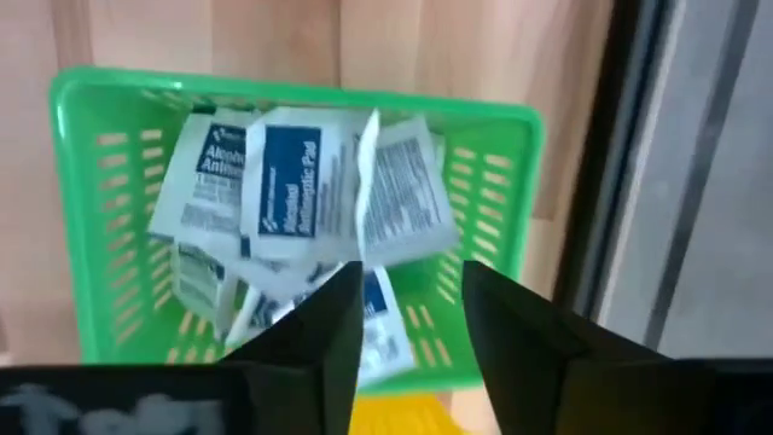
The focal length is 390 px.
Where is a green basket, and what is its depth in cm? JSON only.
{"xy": [118, 109], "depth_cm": 12.4}
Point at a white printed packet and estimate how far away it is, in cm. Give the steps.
Pixel: (302, 170)
Endpoints: (300, 258), (315, 109)
Size in the image = √((315 - 300)² + (258 - 109)²) = 150 px
True size ≈ 4.8 cm
Distance from the camera = focal length · true size / size in the image = 390 · 4.8 / 150 = 12.5 cm
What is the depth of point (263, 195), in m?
0.127
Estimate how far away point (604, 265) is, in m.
0.211
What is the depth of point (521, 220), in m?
0.149
